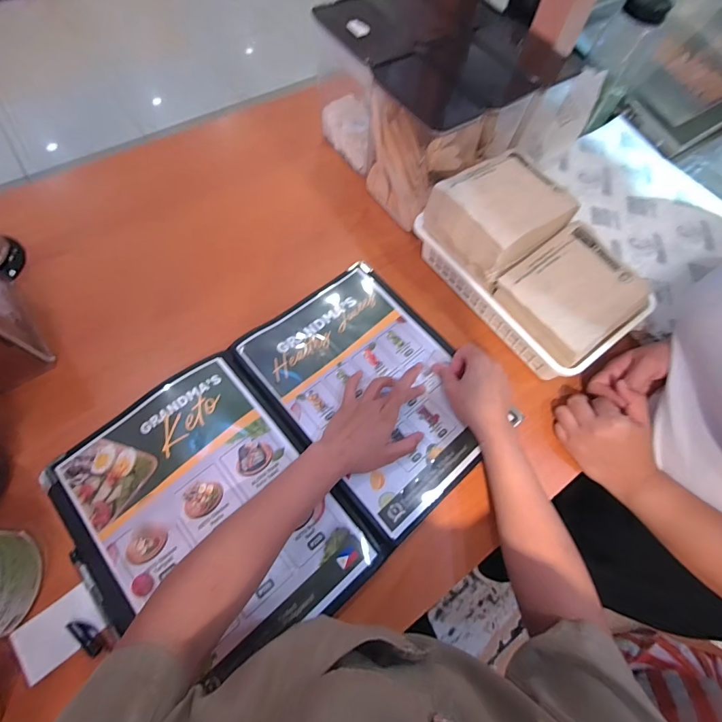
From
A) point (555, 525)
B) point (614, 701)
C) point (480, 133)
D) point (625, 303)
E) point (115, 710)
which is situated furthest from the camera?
point (480, 133)

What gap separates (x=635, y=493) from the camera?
1.417 ft

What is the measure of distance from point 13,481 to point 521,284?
627 millimetres

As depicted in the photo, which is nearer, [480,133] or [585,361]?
[585,361]

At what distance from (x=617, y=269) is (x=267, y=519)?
0.501m

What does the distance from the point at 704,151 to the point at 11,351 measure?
1255 mm

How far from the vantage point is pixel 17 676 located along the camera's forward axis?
355 millimetres

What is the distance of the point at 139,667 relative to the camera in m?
0.247

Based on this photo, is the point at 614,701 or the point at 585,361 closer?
the point at 614,701

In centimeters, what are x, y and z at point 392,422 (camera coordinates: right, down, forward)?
(3.6, 6.9, 43.1)

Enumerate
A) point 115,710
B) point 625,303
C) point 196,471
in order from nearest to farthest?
point 115,710, point 196,471, point 625,303

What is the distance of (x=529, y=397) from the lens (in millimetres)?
505

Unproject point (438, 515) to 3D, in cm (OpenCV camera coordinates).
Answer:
(8.9, 17.6, 43.6)

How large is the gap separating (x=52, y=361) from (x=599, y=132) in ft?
3.164

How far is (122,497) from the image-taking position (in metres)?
0.416

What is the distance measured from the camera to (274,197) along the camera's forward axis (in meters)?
0.636

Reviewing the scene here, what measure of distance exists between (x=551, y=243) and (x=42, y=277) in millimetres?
697

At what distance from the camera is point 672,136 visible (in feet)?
2.346

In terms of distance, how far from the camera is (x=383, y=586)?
0.400 metres

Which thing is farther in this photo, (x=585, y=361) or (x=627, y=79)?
(x=627, y=79)

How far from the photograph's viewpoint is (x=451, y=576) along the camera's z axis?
16.20 inches

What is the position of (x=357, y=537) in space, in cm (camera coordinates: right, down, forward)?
(-0.3, 18.9, 40.9)

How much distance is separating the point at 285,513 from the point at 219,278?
0.372 meters
